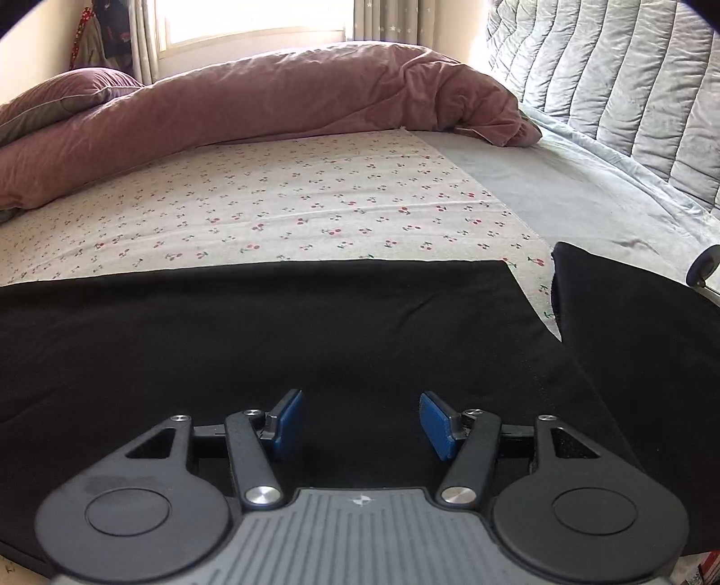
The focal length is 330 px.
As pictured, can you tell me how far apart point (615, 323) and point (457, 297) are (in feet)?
0.389

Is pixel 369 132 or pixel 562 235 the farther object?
pixel 369 132

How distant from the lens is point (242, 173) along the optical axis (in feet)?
1.492

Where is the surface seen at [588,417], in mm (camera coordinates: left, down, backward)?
(-122, 54, -145)

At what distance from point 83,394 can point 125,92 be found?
91.2 cm

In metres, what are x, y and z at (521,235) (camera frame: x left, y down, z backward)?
(-0.170, -0.088, -0.325)

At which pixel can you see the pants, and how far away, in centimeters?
(270,324), 21.4 centimeters

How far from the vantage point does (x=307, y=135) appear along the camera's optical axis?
0.611 meters

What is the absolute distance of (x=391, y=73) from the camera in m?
0.591

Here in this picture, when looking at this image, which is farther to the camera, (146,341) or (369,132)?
(369,132)

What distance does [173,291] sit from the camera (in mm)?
235

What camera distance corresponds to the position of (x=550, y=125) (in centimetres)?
80.9

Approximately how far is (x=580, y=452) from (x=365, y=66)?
0.774m

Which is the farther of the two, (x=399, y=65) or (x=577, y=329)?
(x=399, y=65)

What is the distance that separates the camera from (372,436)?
0.159 m

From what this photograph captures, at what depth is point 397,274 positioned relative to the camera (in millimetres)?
250

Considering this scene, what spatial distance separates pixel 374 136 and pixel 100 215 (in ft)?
1.719

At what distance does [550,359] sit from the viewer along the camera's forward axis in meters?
0.181
